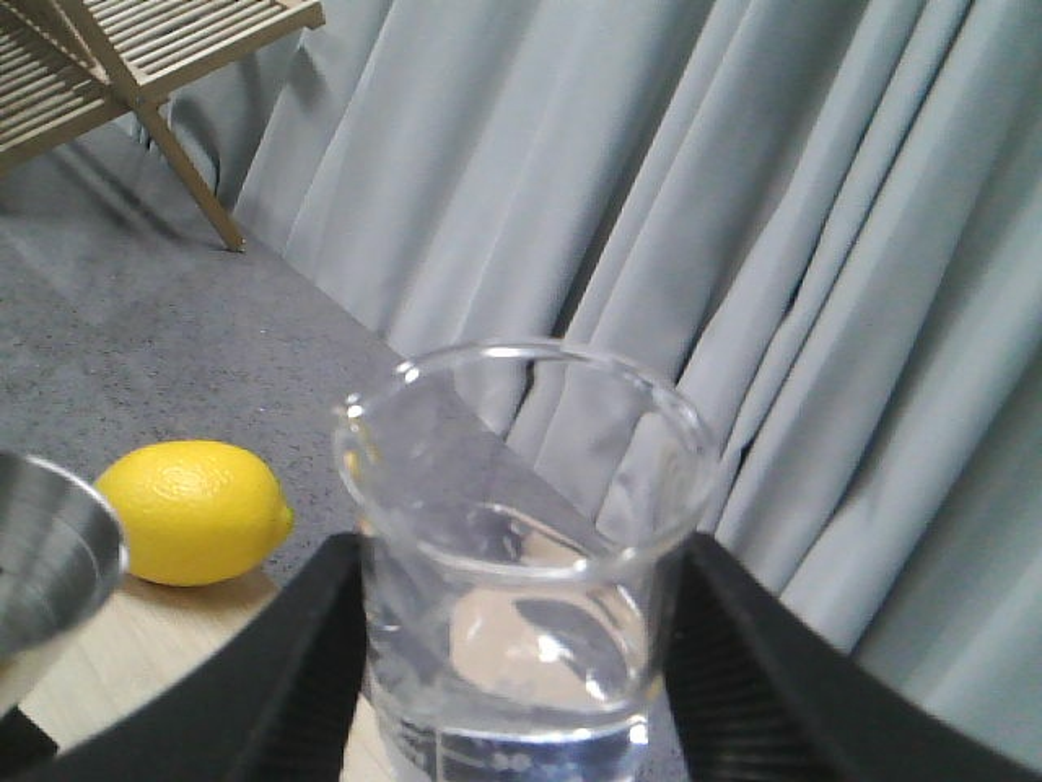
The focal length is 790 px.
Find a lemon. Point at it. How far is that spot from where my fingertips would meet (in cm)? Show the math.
Where the fingertips would meet: at (532, 589), depth ≈ 11.7 cm
Lemon: at (201, 505), depth ≈ 34.0 cm
Ahead = object depth - fingertip depth = 34.0 - 11.7 = 22.3 cm
Right of the fingertips ≈ -13.9 cm
Down from the fingertips ≈ 2.4 cm
Straight-line distance = √(ahead² + right² + down²) = √(22.3² + (-13.9)² + 2.4²) = 26.4 cm
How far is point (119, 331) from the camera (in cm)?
60.7
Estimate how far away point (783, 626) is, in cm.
8.8
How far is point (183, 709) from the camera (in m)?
0.072
